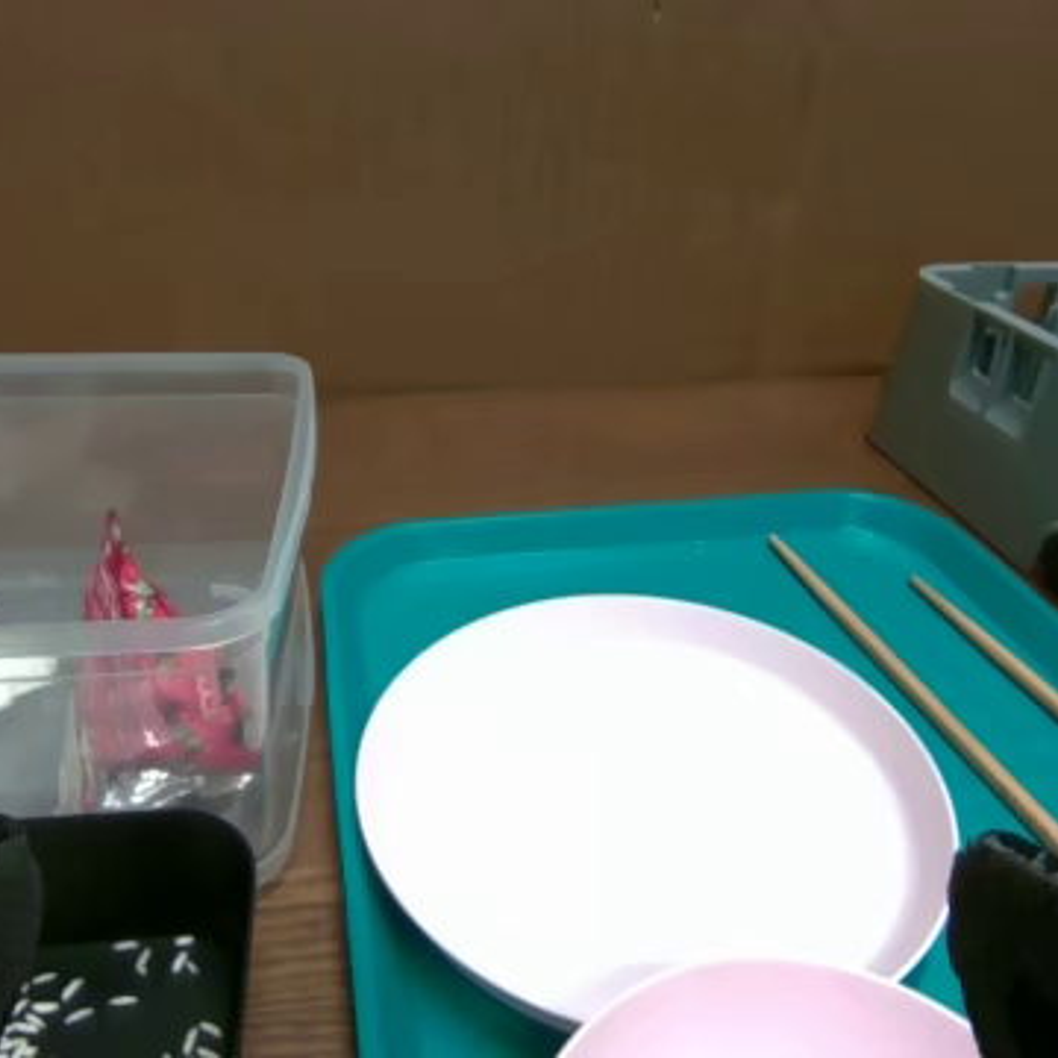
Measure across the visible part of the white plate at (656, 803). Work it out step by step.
True size ≈ 18.3 cm
Edges: (365, 840), (929, 759)
Apparent size = √((929 - 365)² + (840 - 759)²) = 570 px
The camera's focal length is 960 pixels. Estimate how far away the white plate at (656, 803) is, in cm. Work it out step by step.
Distance = focal length · true size / apparent size = 960 · 18.3 / 570 = 30.8 cm
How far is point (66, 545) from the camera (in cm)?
40.0
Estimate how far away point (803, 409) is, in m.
0.611
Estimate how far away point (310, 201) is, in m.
0.543
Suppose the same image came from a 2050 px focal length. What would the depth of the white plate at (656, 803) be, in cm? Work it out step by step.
Distance = focal length · true size / apparent size = 2050 · 18.3 / 570 = 65.8 cm
